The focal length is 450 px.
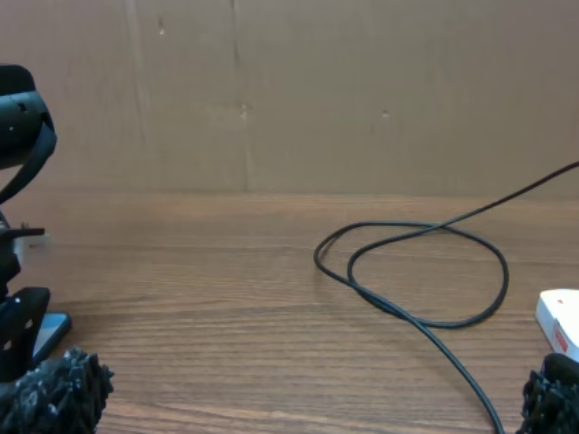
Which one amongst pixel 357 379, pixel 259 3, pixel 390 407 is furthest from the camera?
pixel 259 3

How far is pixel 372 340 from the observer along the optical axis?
14.20 inches

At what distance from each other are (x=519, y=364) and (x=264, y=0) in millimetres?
479

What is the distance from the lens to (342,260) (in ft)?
1.546

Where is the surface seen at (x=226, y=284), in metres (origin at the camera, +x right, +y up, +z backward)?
(-0.061, -0.066, -0.446)

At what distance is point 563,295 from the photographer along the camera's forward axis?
345 mm

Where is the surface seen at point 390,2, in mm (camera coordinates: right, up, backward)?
(120, 255, -515)

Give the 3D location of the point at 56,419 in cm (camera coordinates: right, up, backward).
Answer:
(-4.2, -3.6, -8.3)

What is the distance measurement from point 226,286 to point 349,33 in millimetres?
338

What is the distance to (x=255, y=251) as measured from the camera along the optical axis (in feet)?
1.643

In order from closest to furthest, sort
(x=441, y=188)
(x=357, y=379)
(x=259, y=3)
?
(x=357, y=379), (x=259, y=3), (x=441, y=188)

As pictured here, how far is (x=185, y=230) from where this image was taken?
55.6 cm

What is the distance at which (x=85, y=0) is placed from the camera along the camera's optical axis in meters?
0.579

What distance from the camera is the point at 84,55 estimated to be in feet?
2.005

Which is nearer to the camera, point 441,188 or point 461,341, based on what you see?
point 461,341

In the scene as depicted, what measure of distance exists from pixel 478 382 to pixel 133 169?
547 mm

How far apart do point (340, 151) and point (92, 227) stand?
1.094ft

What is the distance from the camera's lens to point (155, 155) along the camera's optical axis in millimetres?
657

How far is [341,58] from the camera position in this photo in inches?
21.78

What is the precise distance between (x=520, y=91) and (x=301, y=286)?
1.205 feet

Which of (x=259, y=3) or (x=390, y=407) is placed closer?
(x=390, y=407)

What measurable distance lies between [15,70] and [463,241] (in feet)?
1.441

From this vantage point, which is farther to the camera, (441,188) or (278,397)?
(441,188)
